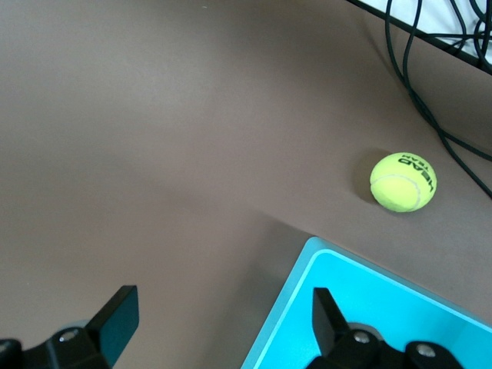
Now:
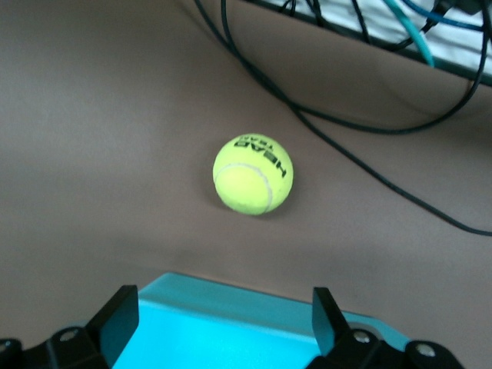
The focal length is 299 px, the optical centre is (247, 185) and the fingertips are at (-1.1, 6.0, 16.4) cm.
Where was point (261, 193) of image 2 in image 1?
[412, 199]
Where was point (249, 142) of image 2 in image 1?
[411, 161]
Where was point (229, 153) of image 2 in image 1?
[393, 166]
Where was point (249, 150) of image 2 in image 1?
[411, 167]
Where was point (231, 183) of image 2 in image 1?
[390, 188]
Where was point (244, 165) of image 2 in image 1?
[406, 178]
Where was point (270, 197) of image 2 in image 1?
[417, 204]
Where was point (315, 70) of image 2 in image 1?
[466, 105]
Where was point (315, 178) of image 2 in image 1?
[442, 193]
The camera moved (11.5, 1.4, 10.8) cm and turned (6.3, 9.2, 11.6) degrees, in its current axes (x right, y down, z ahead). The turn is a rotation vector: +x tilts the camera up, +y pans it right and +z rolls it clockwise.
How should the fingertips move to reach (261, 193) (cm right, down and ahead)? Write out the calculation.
Match in image 1: (412, 199)
Lens distortion: small
With the camera's turn undone = (412, 199) rotated by (-6.3, -9.2, -11.6) degrees = (358, 203)
Shift in x = 358 - 261 = 97 px
Pixels from centre = 358 - 247 = 111 px
Depth = (focal length * move right - pixels from centre * move ahead) / shift = (299 * 11.5 - 111 * 10.8) / 97 = (3438.5 - 1198.8) / 97 = 2239.7 / 97 = 23.1 cm
Right of the camera = (x - centre x) * depth / focal length = (261 - 247) * 23.1 / 299 = 1.1 cm
Down from the camera = (y - centre y) * depth / focal length = (193 - 185) * 23.1 / 299 = 0.6 cm
Offset = (right, down, depth) - fingertips = (1.1, 0.6, 23.1) - (-1.1, 6.0, 16.4) = (2.2, -5.4, 6.7) cm
If I closed now, would that point be between the fingertips? no
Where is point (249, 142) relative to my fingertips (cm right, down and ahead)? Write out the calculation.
Match in image 1: (411, 161)
Lens distortion: small
With the camera's turn undone = (411, 161) rotated by (-6.3, -9.2, -11.6) degrees = (348, 169)
Shift in x = 348 - 249 = 99 px
Pixels from centre = 348 - 247 = 101 px
Depth = (focal length * move right - pixels from centre * move ahead) / shift = (299 * 11.5 - 101 * 10.8) / 99 = (3438.5 - 1090.8) / 99 = 2347.7 / 99 = 23.7 cm
Right of the camera = (x - centre x) * depth / focal length = (249 - 247) * 23.7 / 299 = 0.2 cm
Down from the camera = (y - centre y) * depth / focal length = (142 - 185) * 23.7 / 299 = -3.4 cm
Offset = (right, down, depth) - fingertips = (0.2, -3.4, 23.7) - (-1.1, 6.0, 16.4) = (1.3, -9.4, 7.3) cm
If I closed now, would that point be between the fingertips? no
